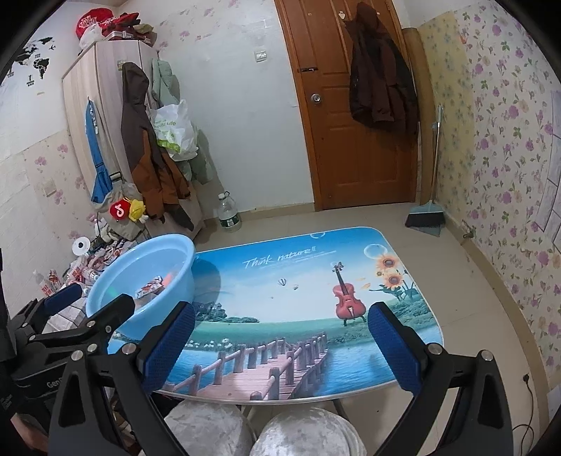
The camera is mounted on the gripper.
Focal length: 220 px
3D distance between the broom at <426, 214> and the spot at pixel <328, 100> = 1060 millimeters
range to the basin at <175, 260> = 425 millimeters
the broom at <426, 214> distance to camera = 1236 millimeters
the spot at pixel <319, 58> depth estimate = 1084 millimeters
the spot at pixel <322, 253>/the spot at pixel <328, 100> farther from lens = the spot at pixel <328, 100>
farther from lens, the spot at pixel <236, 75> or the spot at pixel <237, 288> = the spot at pixel <236, 75>
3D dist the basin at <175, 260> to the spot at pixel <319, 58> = 1558 millimeters
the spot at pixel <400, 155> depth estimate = 1426 millimeters
